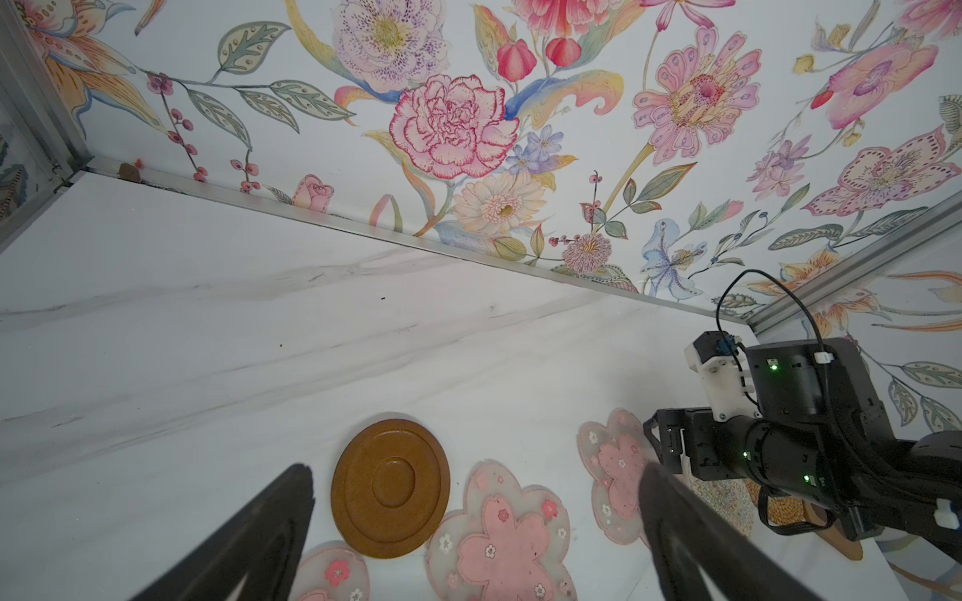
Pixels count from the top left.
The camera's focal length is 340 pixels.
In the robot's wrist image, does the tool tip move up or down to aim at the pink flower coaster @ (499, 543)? Down
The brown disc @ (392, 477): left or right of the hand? Left
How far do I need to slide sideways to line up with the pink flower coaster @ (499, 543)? 0.025 m right
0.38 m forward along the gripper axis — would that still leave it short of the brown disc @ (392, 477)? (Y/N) N
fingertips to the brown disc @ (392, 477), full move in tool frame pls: 0.077 m left; 0.203 m down; 0.153 m forward
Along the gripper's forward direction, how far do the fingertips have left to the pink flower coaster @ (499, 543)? 0.129 m
